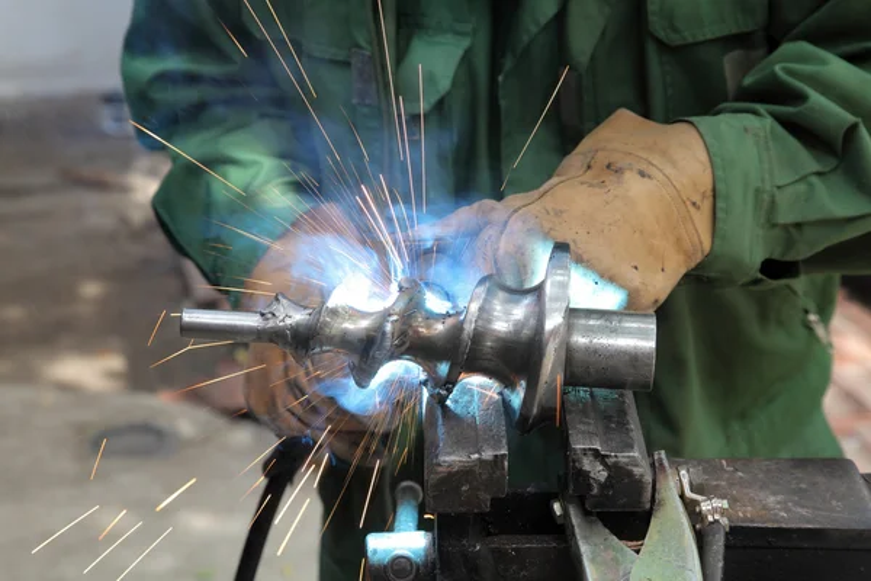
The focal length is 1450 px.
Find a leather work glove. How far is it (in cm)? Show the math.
Position in the image: (604, 211)
Edge pixels: (421, 234), (712, 188)
Apparent size = √((712 − 421)² + (234 − 188)²) = 295 px
True size ≈ 19.0 cm
Depth = focal length × true size / apparent size = 1450 × 19.0 / 295 = 93.4 cm
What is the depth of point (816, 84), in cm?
97.5
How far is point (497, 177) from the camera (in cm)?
109.5
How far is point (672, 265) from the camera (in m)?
0.94
